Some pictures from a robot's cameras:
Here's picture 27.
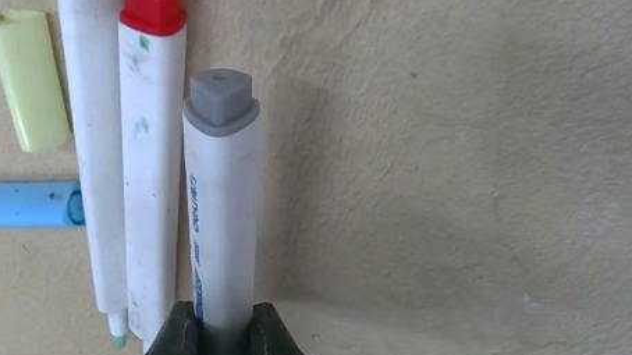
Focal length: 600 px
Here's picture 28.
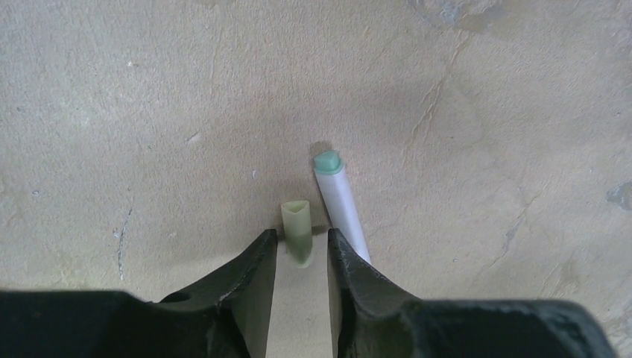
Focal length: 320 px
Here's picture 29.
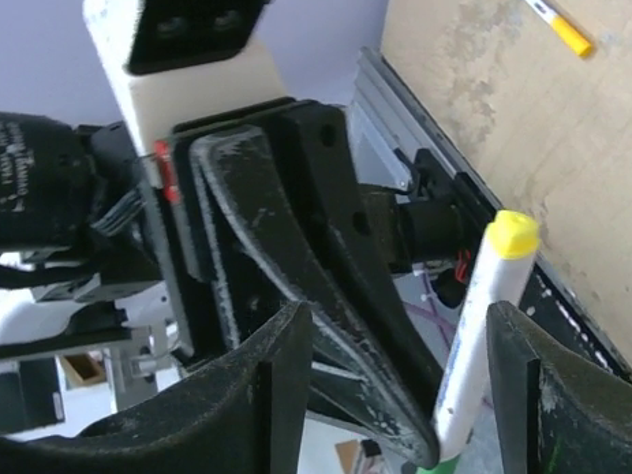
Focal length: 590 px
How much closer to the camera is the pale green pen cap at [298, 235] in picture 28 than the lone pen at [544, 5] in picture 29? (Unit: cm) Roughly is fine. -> 30 cm
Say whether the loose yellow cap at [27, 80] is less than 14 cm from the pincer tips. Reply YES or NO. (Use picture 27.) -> YES
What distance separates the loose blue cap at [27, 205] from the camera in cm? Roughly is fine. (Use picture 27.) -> approx. 16 cm
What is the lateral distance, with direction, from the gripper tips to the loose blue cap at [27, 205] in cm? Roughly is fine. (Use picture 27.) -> left 5 cm
